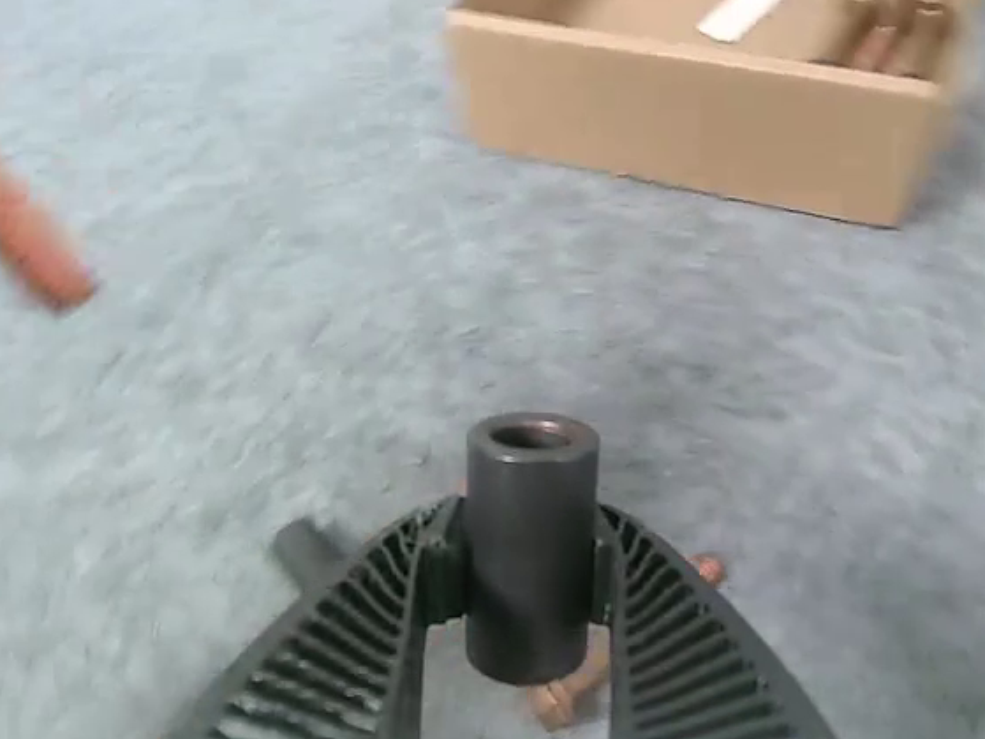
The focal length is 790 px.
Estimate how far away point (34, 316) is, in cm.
35.6
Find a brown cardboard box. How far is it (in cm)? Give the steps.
Pixel: (587, 66)
Endpoints: (464, 97), (954, 97)
Apparent span = 954 − 464 = 490 px
Actual span ≈ 19.0 cm
Distance from the camera = focal length × actual span / apparent span = 790 × 19.0 / 490 = 30.6 cm
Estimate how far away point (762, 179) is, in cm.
31.3
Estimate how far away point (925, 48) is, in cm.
34.5
